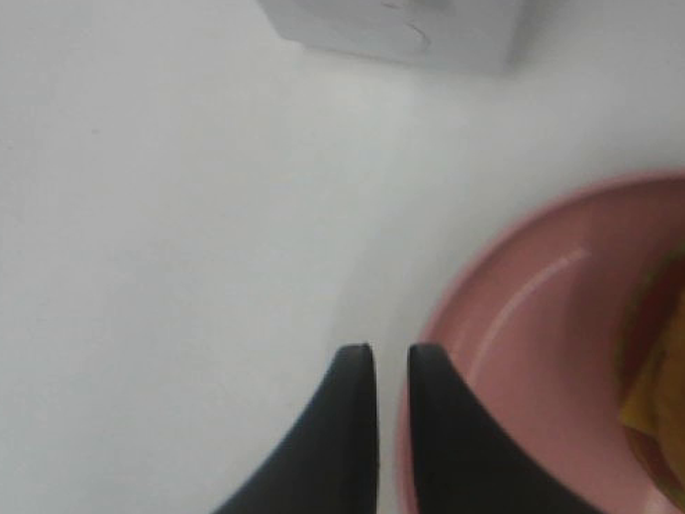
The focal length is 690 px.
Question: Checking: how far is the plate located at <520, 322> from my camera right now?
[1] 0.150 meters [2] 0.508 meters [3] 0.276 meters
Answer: 3

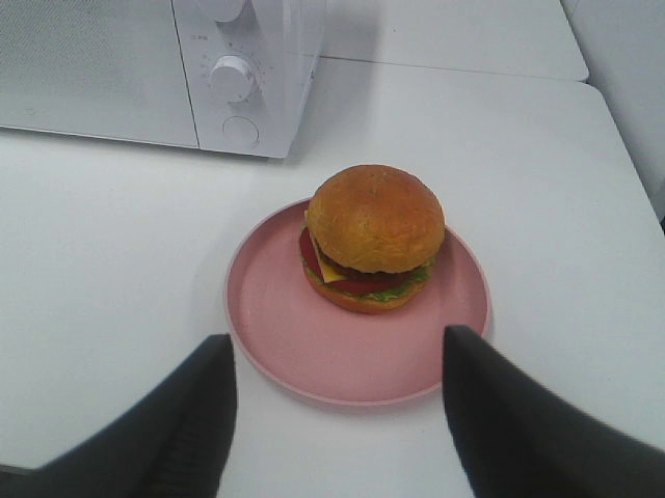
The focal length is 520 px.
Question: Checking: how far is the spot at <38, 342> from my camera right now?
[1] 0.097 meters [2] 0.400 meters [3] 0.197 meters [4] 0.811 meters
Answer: 2

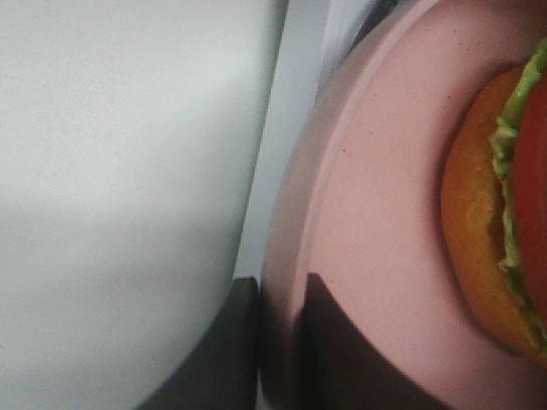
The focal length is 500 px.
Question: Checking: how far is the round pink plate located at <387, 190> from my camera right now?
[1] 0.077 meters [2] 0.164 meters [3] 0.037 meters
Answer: 2

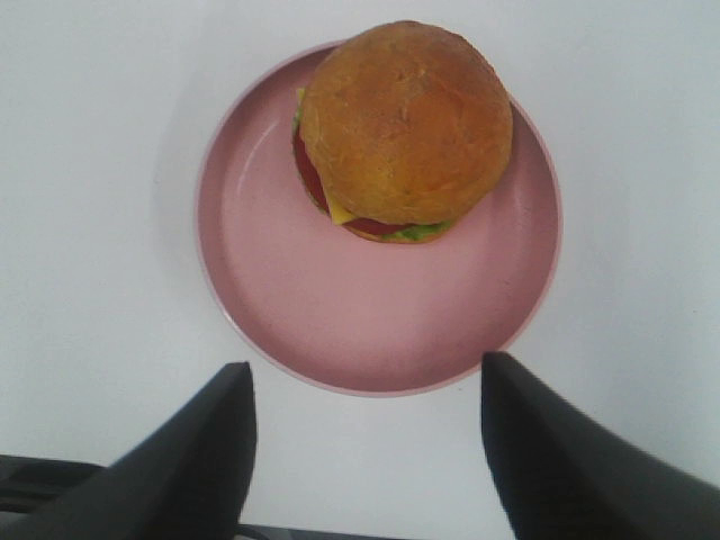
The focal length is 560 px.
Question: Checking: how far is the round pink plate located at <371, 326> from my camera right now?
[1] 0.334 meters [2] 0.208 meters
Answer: 1

